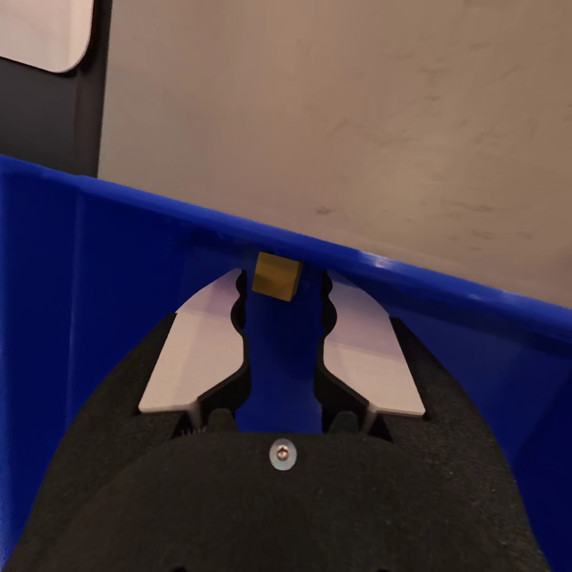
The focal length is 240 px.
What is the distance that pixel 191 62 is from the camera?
15.4cm

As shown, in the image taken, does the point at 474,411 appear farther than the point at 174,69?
No

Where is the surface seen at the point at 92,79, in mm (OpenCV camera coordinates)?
(-136, -145, 169)

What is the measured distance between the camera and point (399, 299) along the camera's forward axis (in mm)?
157

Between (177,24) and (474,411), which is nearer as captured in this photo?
(474,411)

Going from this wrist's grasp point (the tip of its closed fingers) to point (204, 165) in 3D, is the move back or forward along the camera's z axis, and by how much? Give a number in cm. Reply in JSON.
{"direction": "forward", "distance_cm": 2.2}

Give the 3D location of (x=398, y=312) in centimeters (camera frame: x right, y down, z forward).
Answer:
(7.5, 1.8, 15.9)

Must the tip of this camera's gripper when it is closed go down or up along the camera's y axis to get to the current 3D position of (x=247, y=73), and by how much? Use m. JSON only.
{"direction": "up", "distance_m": 0.125}

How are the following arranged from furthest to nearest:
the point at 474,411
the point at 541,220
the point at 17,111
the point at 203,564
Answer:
the point at 17,111, the point at 541,220, the point at 474,411, the point at 203,564

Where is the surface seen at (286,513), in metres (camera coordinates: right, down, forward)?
(0.000, 0.040, 0.042)

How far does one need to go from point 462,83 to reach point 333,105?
69mm

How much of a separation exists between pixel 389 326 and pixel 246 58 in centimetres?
17.7

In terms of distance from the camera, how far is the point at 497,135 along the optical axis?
0.132 meters

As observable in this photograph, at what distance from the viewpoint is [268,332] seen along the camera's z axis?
0.180 metres

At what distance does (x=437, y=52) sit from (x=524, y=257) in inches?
4.89

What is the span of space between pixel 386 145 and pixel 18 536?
11.26 inches

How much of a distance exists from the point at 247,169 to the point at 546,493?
0.894 feet

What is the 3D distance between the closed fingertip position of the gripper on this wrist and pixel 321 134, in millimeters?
89

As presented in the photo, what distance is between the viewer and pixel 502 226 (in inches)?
5.51

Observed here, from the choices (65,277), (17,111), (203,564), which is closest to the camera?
(203,564)

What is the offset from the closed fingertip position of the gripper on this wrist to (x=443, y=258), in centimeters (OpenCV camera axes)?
(9.9, -1.0, 0.5)

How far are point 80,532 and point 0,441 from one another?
109mm

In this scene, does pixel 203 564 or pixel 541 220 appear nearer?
pixel 203 564

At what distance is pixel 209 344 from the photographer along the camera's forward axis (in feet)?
0.260

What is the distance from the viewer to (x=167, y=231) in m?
0.152

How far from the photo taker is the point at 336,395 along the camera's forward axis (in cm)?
7.0

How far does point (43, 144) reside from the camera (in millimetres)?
186
